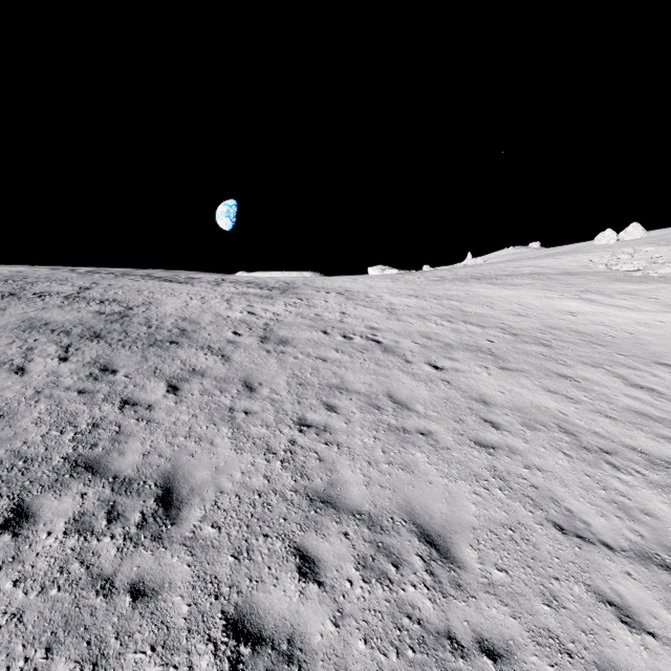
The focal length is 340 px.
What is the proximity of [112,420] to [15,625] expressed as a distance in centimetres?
405

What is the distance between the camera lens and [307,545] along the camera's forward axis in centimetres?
483

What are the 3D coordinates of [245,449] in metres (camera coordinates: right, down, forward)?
(-1.79, 2.27, 6.71)

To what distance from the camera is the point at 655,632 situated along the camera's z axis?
416 cm

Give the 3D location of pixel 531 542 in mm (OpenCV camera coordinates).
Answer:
(3048, 3228, 5230)

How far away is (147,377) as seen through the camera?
9.27m

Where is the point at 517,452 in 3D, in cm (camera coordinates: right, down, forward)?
(399, 256, 736)

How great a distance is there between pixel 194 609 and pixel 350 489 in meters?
2.84

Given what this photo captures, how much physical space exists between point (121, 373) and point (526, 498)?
33.5 ft

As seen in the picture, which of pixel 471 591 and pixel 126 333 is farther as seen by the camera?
pixel 126 333

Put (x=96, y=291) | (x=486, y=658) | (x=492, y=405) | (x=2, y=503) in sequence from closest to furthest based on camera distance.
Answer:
(x=486, y=658) < (x=2, y=503) < (x=492, y=405) < (x=96, y=291)

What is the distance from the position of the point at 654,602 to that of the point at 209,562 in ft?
19.7

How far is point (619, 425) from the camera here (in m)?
8.67

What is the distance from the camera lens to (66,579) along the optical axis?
160 inches

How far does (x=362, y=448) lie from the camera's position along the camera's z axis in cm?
707

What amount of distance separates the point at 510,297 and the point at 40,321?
82.6 ft

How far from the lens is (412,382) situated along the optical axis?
10.3 metres

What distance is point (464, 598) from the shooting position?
4.34 m

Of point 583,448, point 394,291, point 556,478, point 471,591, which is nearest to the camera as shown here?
point 471,591

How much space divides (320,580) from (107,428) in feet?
17.5

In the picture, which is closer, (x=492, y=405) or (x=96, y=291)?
(x=492, y=405)

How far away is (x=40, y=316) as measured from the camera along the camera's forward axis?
14.2 metres

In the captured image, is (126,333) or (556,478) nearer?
(556,478)
